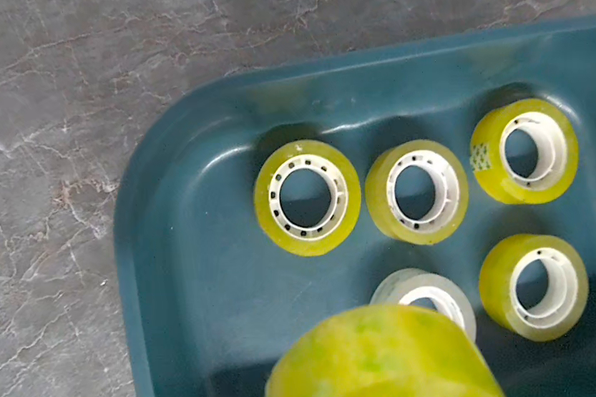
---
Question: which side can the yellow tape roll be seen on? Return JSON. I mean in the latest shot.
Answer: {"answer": "right"}

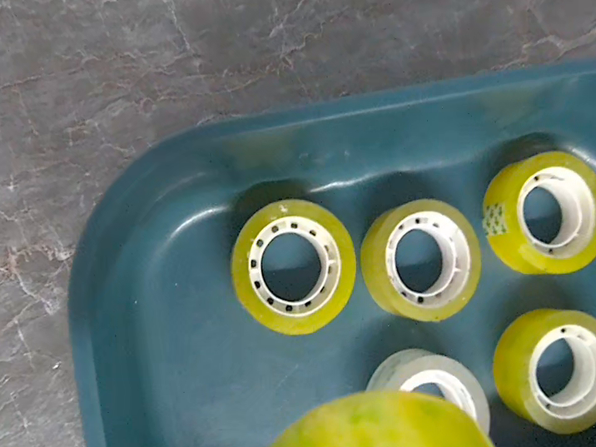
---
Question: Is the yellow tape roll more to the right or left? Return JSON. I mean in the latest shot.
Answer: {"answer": "right"}

